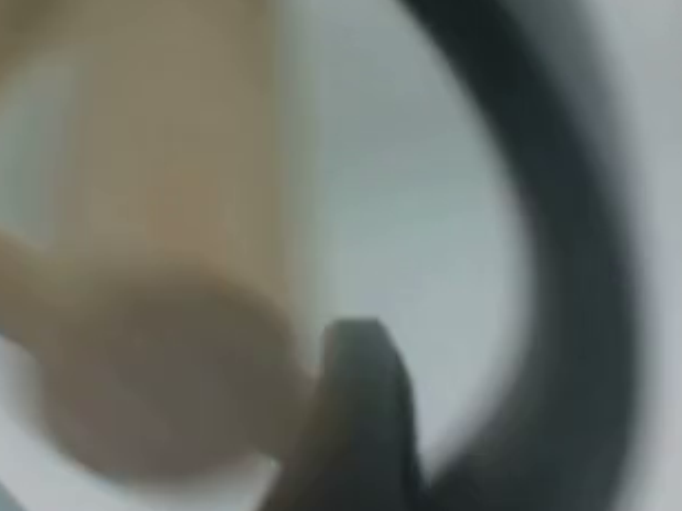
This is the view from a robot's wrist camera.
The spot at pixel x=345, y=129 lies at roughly 13 in from the camera.
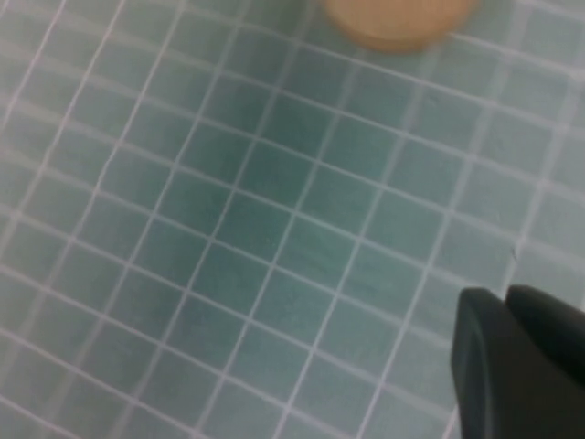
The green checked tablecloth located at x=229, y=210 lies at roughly 16 in from the camera.
